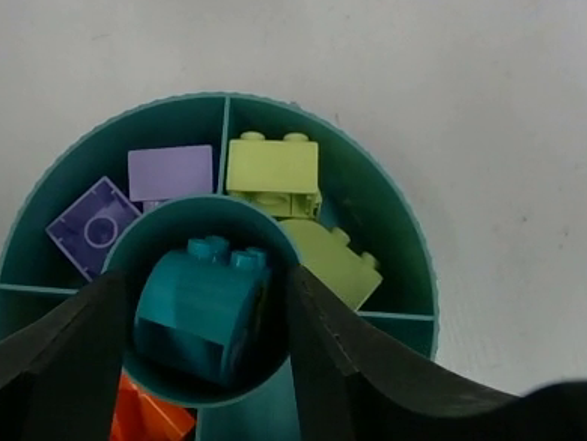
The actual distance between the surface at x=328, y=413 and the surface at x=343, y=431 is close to 0.01 m.
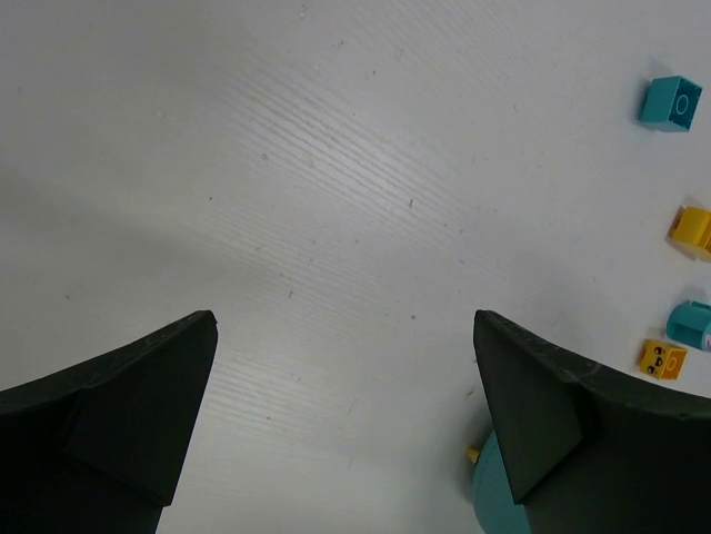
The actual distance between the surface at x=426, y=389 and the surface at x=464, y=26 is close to 0.23 m.
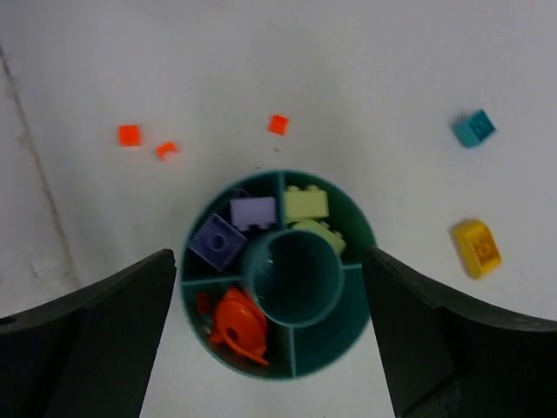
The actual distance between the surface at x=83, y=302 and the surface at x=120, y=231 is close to 0.24 m.
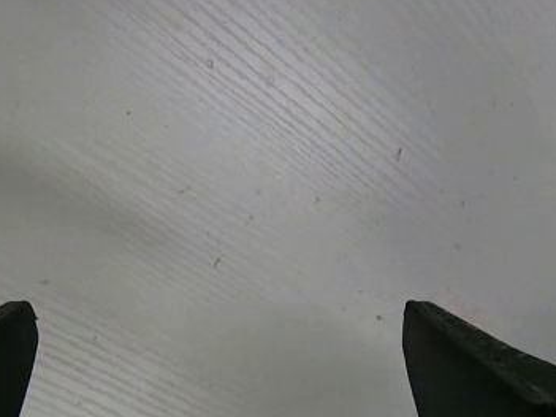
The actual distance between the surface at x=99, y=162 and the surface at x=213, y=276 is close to 0.06 m.
